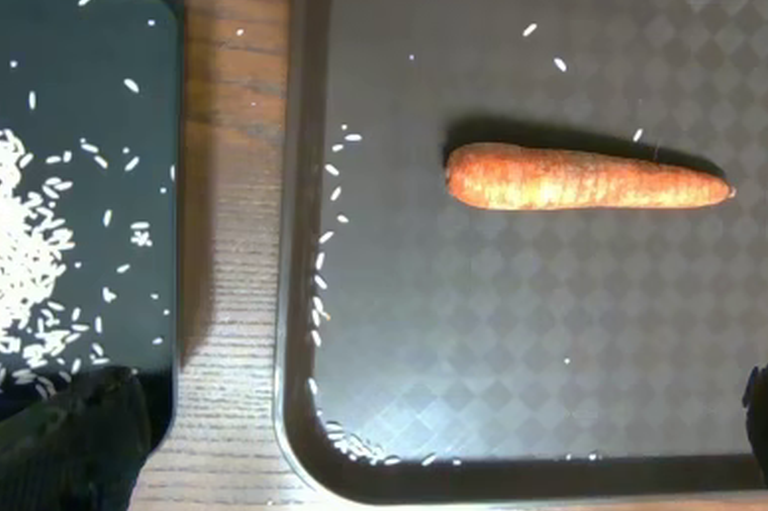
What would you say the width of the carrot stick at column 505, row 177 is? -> 2.3 cm
